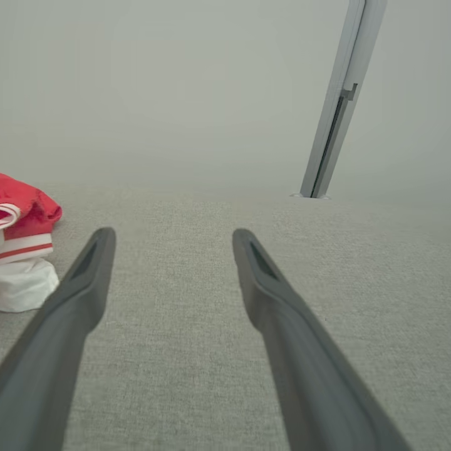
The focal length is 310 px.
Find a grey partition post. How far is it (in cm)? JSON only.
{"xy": [367, 19], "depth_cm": 57.0}
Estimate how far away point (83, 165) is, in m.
0.770
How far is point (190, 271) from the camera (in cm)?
27.9
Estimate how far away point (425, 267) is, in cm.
30.1
